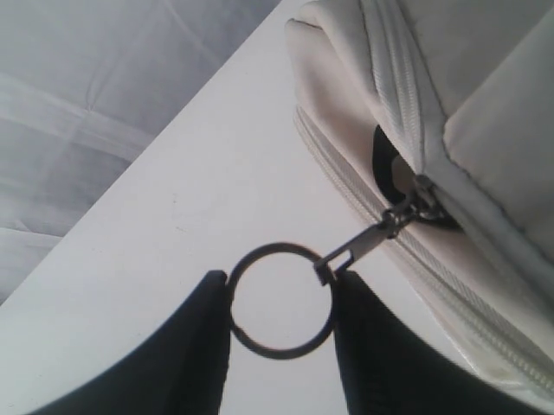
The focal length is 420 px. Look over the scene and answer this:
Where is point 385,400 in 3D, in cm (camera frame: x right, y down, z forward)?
(1.6, 3.2, 6.4)

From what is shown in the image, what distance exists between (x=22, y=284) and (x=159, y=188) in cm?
33.4

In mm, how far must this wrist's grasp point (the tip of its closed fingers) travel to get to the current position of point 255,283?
291

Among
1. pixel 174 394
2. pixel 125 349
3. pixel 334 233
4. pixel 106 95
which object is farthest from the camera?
pixel 106 95

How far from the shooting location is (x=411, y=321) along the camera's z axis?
316 millimetres

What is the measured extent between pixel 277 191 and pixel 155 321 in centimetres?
20.3

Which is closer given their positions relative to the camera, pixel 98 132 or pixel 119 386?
pixel 119 386

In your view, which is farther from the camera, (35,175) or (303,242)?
(35,175)

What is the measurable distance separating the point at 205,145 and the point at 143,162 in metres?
0.120

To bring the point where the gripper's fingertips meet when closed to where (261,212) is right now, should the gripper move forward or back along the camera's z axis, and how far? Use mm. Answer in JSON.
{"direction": "forward", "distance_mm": 310}

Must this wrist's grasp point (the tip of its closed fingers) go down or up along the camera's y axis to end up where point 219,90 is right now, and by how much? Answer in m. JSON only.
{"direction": "up", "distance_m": 0.153}

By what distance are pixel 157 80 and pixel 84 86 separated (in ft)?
0.316

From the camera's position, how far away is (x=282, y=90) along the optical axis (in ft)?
1.523

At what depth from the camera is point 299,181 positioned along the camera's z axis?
41.3 cm

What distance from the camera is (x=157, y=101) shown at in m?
0.644

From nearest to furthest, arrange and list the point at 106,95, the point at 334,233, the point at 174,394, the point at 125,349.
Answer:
the point at 174,394
the point at 334,233
the point at 125,349
the point at 106,95

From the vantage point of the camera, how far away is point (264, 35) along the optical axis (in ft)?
1.667

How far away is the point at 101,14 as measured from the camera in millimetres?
519

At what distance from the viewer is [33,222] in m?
0.739

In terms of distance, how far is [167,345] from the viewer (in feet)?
0.254

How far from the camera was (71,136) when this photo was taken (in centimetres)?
63.6

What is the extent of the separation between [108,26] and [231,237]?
0.312 m

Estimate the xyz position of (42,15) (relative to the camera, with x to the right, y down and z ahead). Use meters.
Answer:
(-0.269, -0.199, 0.497)

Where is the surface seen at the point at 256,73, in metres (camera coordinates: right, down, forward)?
(-0.022, -0.133, 0.496)

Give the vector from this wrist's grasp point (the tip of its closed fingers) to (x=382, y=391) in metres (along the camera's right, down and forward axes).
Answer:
(0.015, 0.000, -0.051)

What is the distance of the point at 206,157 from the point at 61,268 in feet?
0.997
